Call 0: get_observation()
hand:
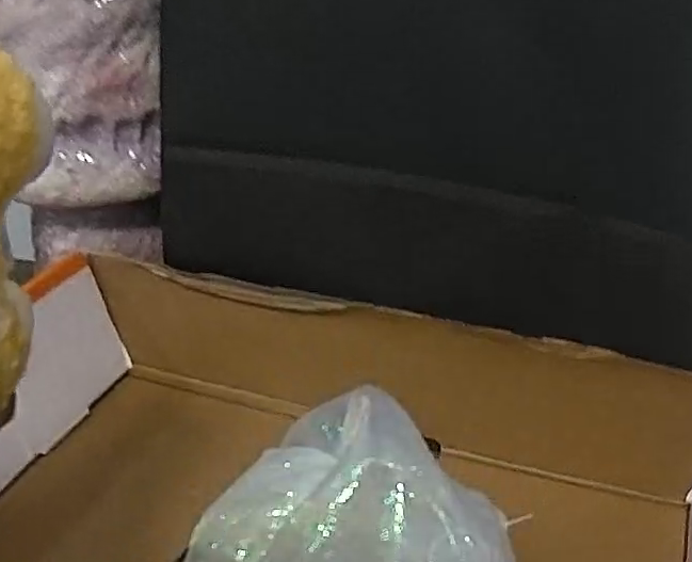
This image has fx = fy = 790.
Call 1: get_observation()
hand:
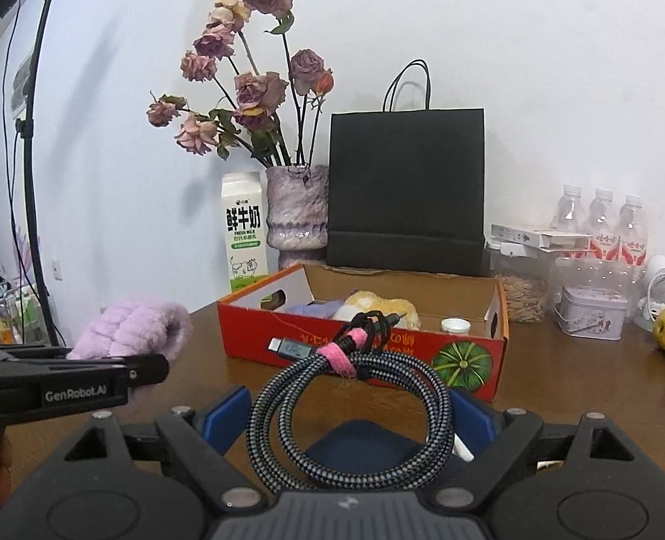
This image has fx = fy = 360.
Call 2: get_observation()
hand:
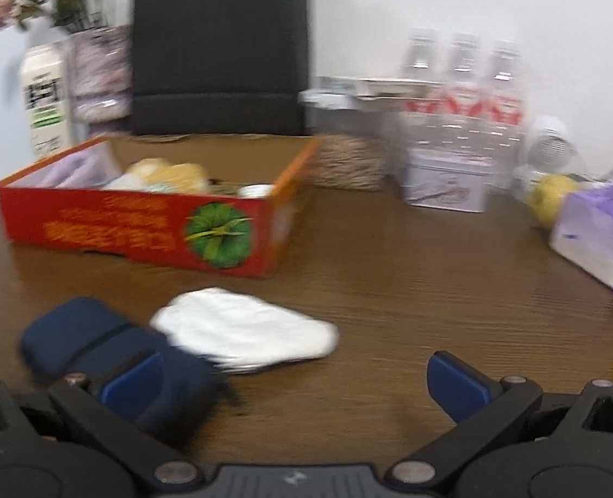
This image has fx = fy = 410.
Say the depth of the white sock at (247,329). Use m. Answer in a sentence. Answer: The white sock at (247,329) sits 0.247 m from the camera.
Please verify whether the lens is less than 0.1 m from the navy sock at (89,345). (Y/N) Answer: N
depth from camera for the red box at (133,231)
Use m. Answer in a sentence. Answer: In this image, the depth of the red box at (133,231) is roughly 0.329 m.
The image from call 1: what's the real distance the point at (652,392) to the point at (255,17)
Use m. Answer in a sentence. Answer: In the real scene, the point at (652,392) and the point at (255,17) are separated by 0.995 m, point to point.
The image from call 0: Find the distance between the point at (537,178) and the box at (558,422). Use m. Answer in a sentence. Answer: As the crow flies, the point at (537,178) to the box at (558,422) is 0.106 m.
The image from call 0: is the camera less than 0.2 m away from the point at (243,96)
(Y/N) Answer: N
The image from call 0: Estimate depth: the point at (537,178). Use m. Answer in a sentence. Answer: The point at (537,178) appears at a camera distance of 0.305 m.
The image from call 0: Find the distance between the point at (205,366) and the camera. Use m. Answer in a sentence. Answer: Seen from the camera, the point at (205,366) lies at a depth of 0.393 m.
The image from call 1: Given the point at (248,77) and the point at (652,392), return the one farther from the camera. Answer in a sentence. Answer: Between the point at (248,77) and the point at (652,392), the one lying at greater depth is the point at (248,77).
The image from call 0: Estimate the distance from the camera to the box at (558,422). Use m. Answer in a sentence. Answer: The depth of the box at (558,422) is 0.330 m.
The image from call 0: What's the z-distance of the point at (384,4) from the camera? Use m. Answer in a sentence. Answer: The distance between the camera and the point at (384,4) comes out to 0.301 m.
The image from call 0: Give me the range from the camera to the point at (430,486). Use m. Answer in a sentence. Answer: The camera depth at the point at (430,486) is 0.111 m.
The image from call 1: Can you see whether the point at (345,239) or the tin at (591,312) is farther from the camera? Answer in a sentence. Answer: Between the point at (345,239) and the tin at (591,312), the more distant from the lens is the point at (345,239).
